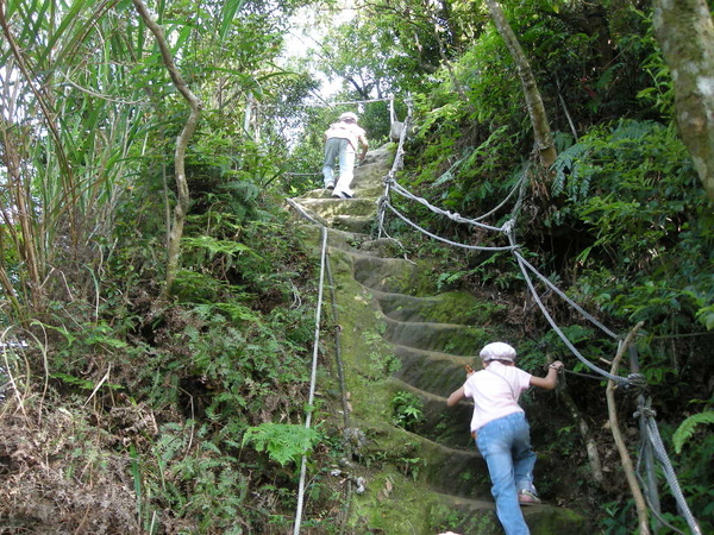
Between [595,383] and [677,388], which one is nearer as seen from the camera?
[677,388]

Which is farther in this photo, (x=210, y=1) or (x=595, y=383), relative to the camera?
(x=210, y=1)

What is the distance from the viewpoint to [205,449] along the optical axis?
310cm

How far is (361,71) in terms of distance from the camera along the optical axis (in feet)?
52.2

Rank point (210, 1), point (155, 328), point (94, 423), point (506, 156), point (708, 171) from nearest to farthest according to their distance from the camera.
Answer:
1. point (708, 171)
2. point (94, 423)
3. point (155, 328)
4. point (210, 1)
5. point (506, 156)

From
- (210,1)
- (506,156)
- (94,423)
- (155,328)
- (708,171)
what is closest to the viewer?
(708,171)

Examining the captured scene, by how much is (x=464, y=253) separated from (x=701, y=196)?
328cm

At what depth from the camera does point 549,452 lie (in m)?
3.77

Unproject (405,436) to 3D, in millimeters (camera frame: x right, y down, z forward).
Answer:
(321, 1128, 3914)

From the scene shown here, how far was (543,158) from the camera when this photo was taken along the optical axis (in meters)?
4.73

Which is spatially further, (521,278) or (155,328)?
(521,278)

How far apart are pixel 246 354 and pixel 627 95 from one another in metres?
3.59

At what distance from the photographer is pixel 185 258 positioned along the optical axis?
4285mm

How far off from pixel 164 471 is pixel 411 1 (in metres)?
7.83

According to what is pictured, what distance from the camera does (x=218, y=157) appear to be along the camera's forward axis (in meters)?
4.68

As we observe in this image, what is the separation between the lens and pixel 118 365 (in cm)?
323

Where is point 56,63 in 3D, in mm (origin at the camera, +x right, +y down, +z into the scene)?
(-1499, -1018, 2936)

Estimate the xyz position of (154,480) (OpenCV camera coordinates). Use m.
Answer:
(-0.97, 1.02, 2.82)

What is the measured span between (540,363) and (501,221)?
1.69 meters

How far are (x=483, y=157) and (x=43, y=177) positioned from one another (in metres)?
3.97

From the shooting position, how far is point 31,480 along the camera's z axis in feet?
8.11

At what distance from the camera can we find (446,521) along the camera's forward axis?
342 cm

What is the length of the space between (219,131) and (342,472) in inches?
115
